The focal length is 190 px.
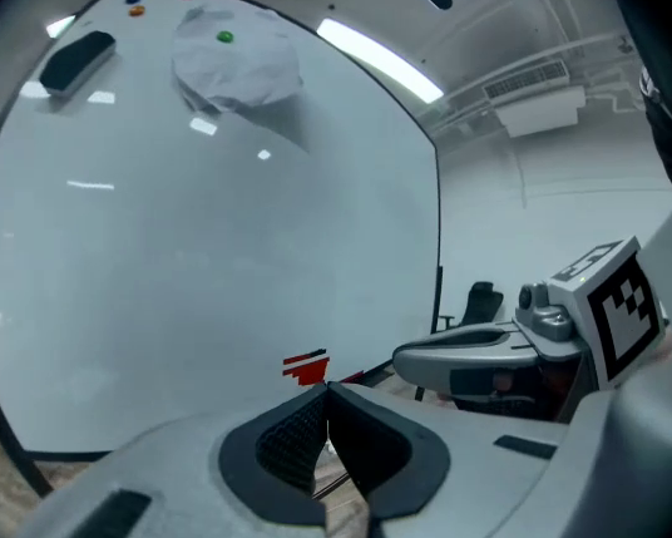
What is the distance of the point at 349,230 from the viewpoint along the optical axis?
0.399m

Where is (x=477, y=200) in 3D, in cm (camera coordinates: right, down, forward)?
(181.8, -91.7, 213.6)

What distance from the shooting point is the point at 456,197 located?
2.330 meters

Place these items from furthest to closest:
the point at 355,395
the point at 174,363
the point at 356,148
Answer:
the point at 356,148
the point at 174,363
the point at 355,395

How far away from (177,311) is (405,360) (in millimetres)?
260

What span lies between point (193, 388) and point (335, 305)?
0.943ft

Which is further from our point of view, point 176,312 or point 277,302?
point 277,302

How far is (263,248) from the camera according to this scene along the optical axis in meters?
0.273

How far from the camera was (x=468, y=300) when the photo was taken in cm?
220.7

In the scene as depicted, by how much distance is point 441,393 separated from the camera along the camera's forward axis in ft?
0.336

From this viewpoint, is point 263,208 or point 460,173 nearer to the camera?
point 263,208

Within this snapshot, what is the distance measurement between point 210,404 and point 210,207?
28.9cm

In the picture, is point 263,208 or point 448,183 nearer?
point 263,208

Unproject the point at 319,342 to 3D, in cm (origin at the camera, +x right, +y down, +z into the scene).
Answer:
(-3.2, 14.5, 35.2)

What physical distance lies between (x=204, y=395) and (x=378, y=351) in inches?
17.05

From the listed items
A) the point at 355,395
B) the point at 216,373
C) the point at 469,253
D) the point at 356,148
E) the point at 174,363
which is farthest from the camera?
the point at 469,253

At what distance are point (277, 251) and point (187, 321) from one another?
6.52 inches

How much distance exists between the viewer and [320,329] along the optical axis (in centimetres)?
35.3

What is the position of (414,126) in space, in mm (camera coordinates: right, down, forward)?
(313, -565, 643)

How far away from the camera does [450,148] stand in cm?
232.7

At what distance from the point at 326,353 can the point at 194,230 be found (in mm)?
322

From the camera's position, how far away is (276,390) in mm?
286

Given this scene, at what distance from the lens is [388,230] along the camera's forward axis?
0.502 m
